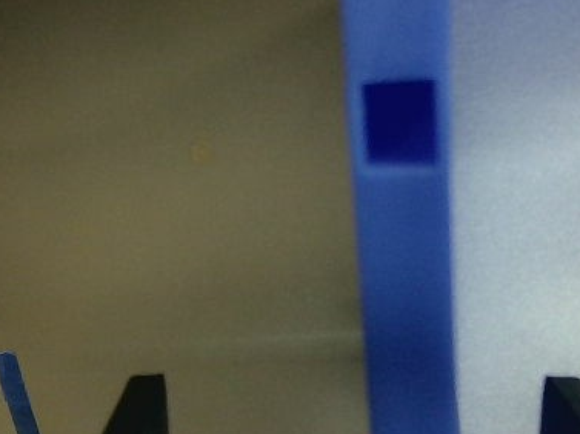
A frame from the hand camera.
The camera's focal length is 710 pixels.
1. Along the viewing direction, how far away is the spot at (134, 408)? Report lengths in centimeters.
13.2 cm
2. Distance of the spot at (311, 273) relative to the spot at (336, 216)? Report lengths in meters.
0.023 m
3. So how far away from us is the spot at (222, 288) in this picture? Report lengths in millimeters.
250 mm
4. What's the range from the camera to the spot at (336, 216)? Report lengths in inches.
9.2 in
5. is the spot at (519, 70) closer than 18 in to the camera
yes
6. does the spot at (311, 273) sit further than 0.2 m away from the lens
yes
